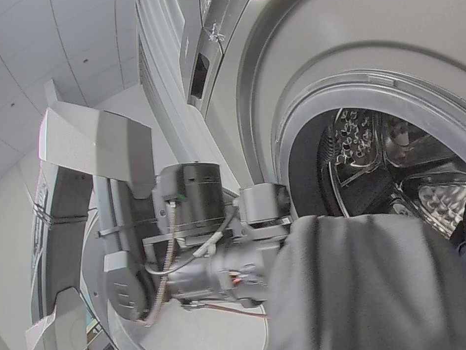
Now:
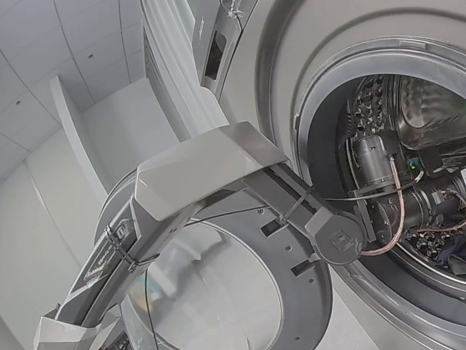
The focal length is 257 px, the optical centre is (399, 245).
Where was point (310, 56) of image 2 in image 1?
[288, 84]
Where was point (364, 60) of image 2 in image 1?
[336, 93]
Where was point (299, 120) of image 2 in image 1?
[279, 147]
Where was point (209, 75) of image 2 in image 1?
[195, 93]
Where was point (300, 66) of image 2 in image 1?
[278, 93]
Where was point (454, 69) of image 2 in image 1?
[422, 106]
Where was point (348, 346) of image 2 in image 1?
out of view
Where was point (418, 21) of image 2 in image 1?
[388, 55]
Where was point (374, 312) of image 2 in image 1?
hidden
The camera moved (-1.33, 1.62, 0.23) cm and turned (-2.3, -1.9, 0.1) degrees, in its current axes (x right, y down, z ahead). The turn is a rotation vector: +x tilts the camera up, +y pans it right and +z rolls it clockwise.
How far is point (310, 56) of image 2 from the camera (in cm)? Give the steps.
In image 1: (288, 84)
Lens distortion: too large to triangulate
Depth by eye: about 18.1 cm
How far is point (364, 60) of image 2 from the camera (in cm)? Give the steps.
In image 1: (336, 93)
Lens distortion: too large to triangulate
Depth by eye: about 14.8 cm
